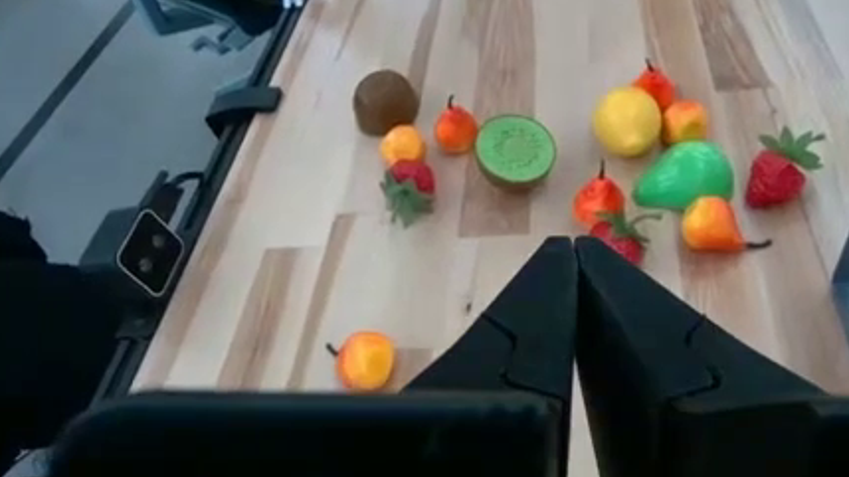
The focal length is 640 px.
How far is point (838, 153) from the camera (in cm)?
40.5
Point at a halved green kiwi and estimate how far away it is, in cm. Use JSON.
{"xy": [515, 149], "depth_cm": 40.7}
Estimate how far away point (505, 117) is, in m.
0.417
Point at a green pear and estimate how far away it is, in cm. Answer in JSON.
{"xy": [691, 171], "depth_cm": 38.6}
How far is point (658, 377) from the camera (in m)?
0.061
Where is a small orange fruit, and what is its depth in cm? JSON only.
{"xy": [400, 143], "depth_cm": 43.7}
